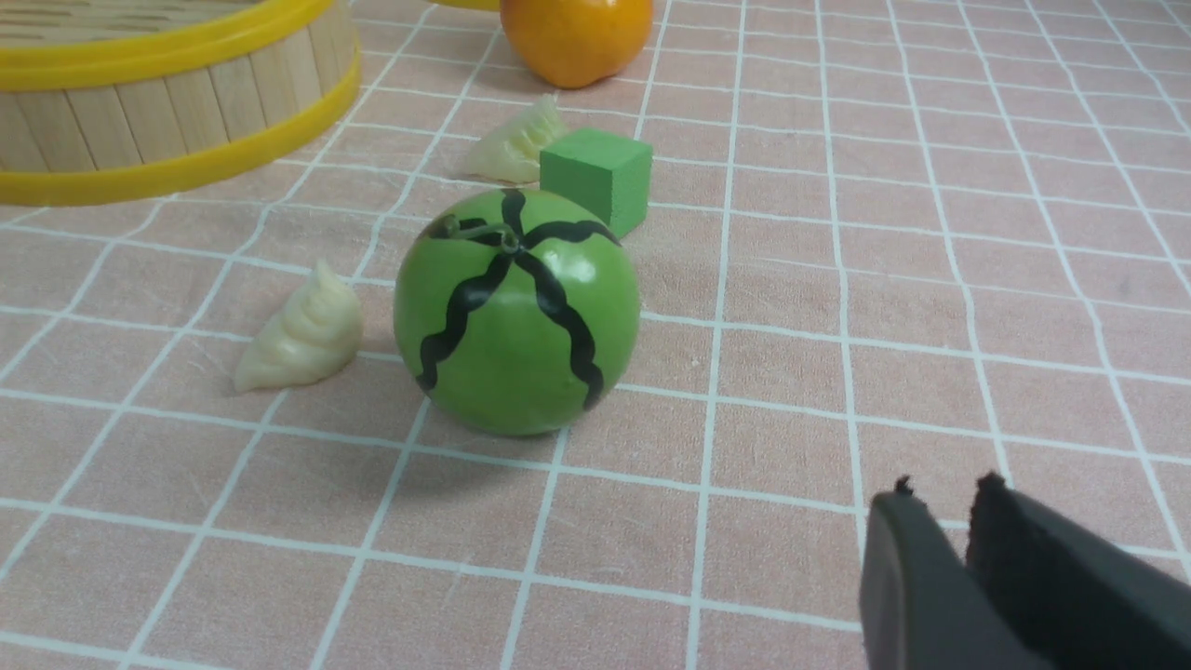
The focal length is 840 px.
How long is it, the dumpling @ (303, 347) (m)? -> 0.043
